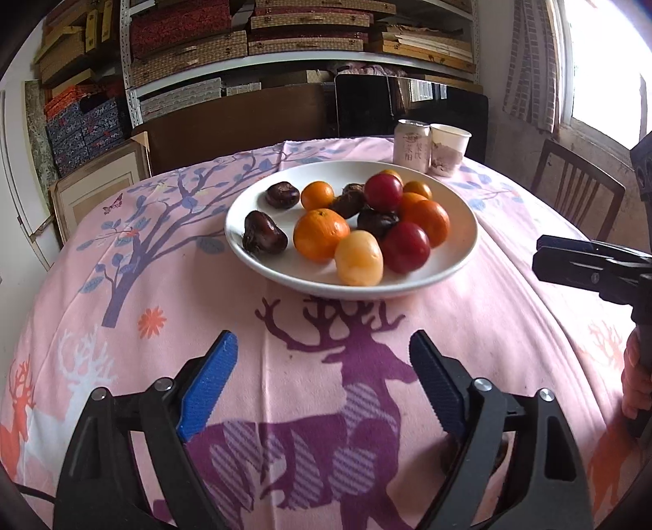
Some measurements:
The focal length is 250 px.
1. I want to know how far the spot at column 223, row 376 is from the camera.
Options: 159 millimeters | 95 millimeters | 449 millimeters | 267 millimeters
95 millimeters
2. I want to know how far the spot at column 472, row 324 is from the camera.
Options: 168 millimeters | 353 millimeters | 80 millimeters | 739 millimeters
168 millimeters
3. I want to know how far the spot at column 303, row 363 is from the camera.
Options: 104 millimeters | 155 millimeters
155 millimeters
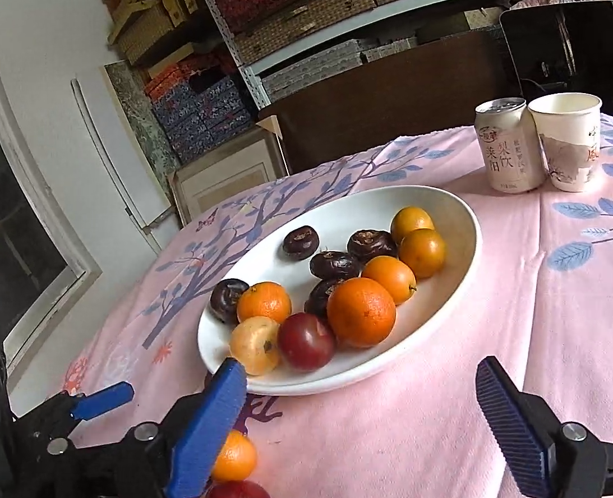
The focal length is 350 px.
4. I want to know how far the spot at column 310, row 399 is from the camera.
Options: 476 millimeters | 221 millimeters | 48 millimeters | 103 millimeters
221 millimeters
5. I want to know how far the spot at column 161, row 56 is from the camera.
Options: 1453 millimeters | 2476 millimeters
1453 millimeters
6. I want to know how far the spot at column 152, row 42 is from the camera.
Options: 675 millimeters | 1297 millimeters
1297 millimeters
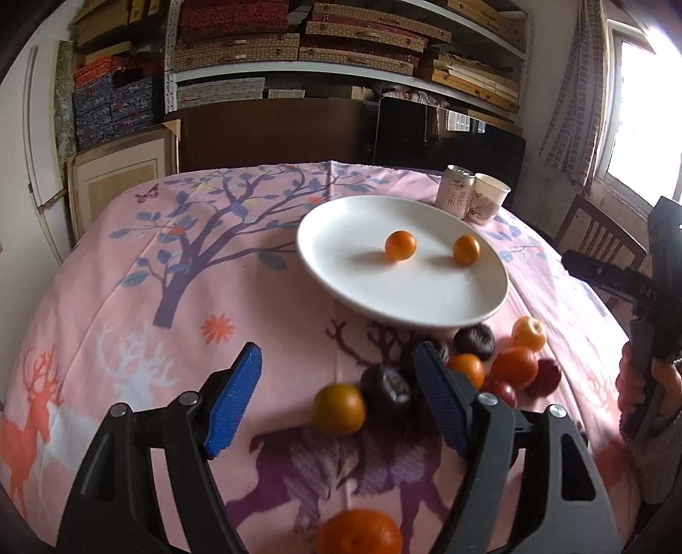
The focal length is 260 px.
7. I want to know how far the spot at column 300, row 99 is from the camera.
Options: 908 millimeters | 1824 millimeters
908 millimeters
8. I want to know how far the spot at column 409, row 134 is from the camera.
Options: 1013 millimeters | 559 millimeters | 3331 millimeters | 1837 millimeters
1013 millimeters
9. I want to know how far the spot at column 380, row 376 is from the camera.
Options: 28 millimeters | 51 millimeters | 91 millimeters | 164 millimeters
164 millimeters
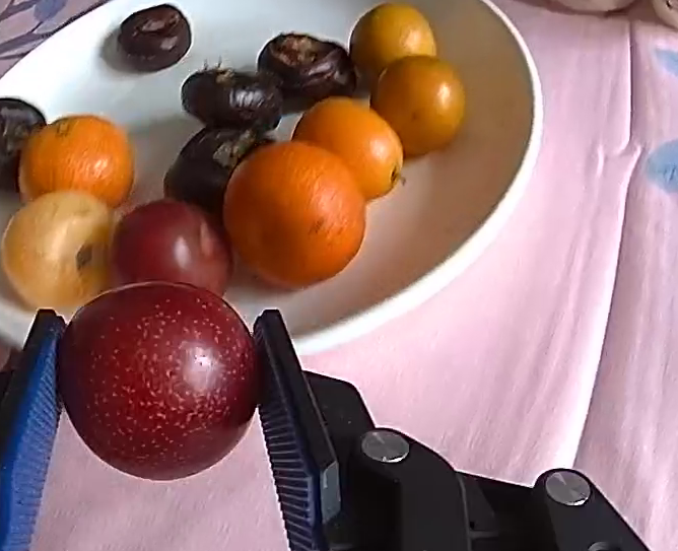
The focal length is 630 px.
10. I want to know how far the spot at column 487, row 355 is from the camera.
Options: 729 millimeters | 100 millimeters | 194 millimeters | 376 millimeters
194 millimeters
11. I want to know how far the spot at column 592, row 306 is from the camera.
Options: 197 millimeters | 405 millimeters | 46 millimeters | 96 millimeters
197 millimeters
12. I want to know how far the spot at column 473, row 263 is from the camera.
Options: 109 millimeters | 55 millimeters | 28 millimeters | 216 millimeters
216 millimeters
